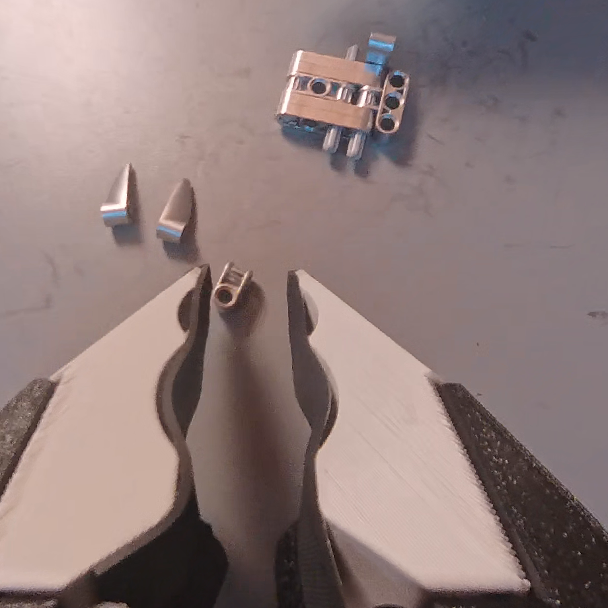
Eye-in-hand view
which one is more distant the spot at <40, 385> or the spot at <141, 207>
Tell me briefly. -> The spot at <141, 207>.
what depth is the grey table at <585, 249> at
(in centimetres) Tell me briefly. -> Close to 17.7 centimetres.
Is the separation between the spot at <291, 256> and the camera under 40 centimetres? -> yes
Please determine how far apart the spot at <22, 182> and the spot at <560, 201> are. (in centimetres) Tell me briefly. -> Straight line: 17.6 centimetres.
Give an estimate of the distance between the grey beam assembly at <344, 98> and the spot at <141, 207>. (in centimetres) Tell me briefly. -> Around 7.5 centimetres, point to point.
Depth to the spot at <121, 128>, please. (in centimetres) Tell me briefly. -> Maybe 17.9 centimetres.
